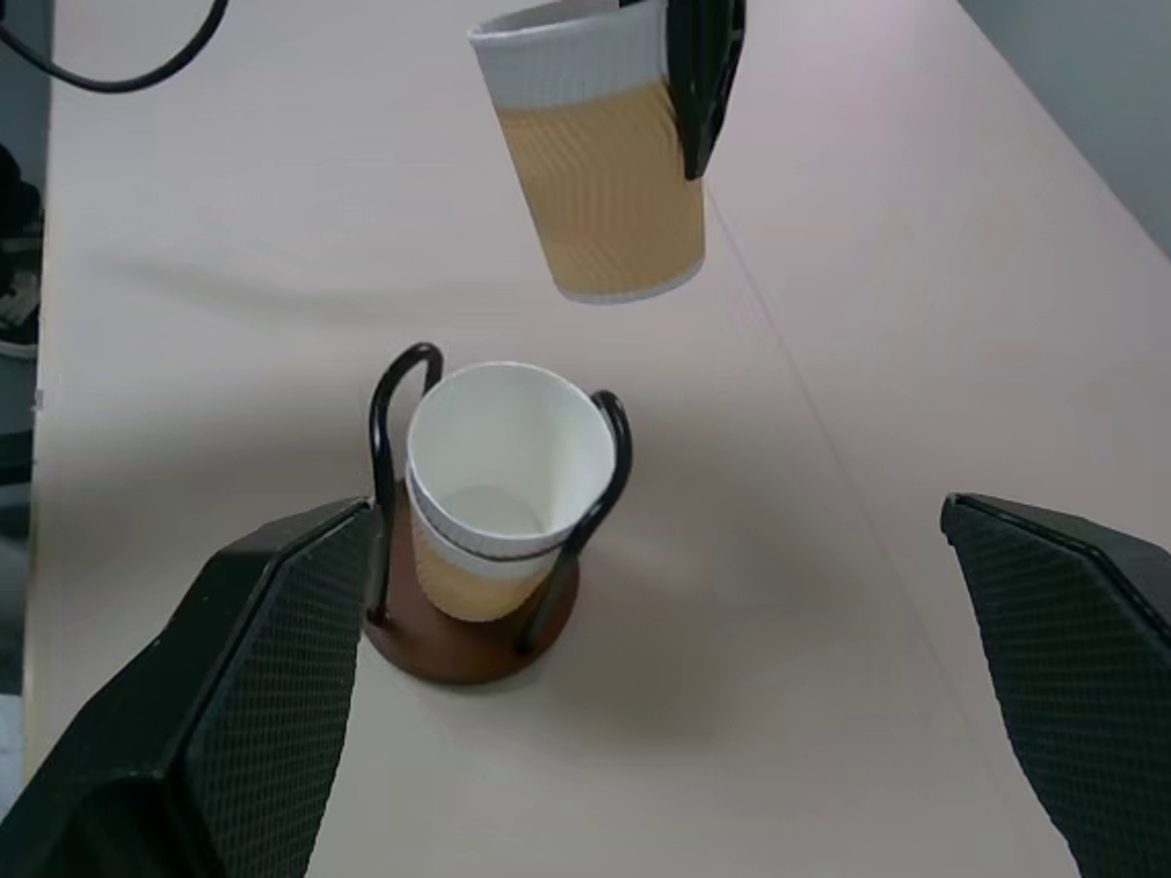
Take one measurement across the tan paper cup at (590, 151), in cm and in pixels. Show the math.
Actual span ≈ 5.1 cm
Opposite edges: (518, 171), (676, 129)
Span in pixels = √((676 − 518)² + (171 − 129)²) = 163 px
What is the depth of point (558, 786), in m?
0.33
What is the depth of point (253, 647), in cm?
6.7
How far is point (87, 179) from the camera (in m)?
0.43
